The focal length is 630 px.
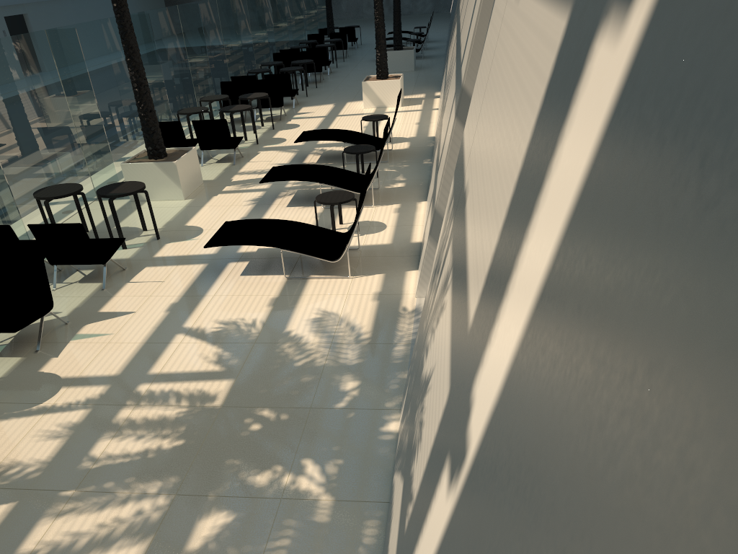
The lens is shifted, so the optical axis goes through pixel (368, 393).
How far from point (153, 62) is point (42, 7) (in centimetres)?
2122

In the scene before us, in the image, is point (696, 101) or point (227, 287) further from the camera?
point (227, 287)

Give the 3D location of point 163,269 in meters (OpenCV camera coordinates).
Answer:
(-2.75, -1.67, 8.41)

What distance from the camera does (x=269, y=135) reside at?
1463 centimetres

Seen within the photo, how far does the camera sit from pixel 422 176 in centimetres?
1117

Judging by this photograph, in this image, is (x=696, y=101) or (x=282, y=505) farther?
(x=282, y=505)

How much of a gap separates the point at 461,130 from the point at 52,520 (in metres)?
5.00

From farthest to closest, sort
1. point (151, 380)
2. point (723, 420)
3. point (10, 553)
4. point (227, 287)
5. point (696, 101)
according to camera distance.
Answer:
1. point (227, 287)
2. point (151, 380)
3. point (10, 553)
4. point (696, 101)
5. point (723, 420)

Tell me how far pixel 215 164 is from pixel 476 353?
1234 centimetres

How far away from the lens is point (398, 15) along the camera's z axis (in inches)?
816

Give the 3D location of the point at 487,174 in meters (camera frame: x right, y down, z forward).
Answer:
(0.46, -0.84, 2.41)

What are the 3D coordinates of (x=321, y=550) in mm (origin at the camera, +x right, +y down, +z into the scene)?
(-316, 1049, 4208)

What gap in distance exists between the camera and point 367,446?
16.7 feet

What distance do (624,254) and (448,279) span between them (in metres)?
2.48

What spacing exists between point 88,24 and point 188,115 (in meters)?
2.77

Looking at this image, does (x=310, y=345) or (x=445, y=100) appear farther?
(x=445, y=100)

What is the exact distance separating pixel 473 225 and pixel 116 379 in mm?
4691

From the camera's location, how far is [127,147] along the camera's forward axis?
1231 cm

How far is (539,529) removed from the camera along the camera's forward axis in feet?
2.97

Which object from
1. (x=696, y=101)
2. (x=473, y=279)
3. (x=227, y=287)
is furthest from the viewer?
(x=227, y=287)

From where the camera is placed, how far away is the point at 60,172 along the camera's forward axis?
33.6 ft

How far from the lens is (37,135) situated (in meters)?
9.67

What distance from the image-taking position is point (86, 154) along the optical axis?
10.9m
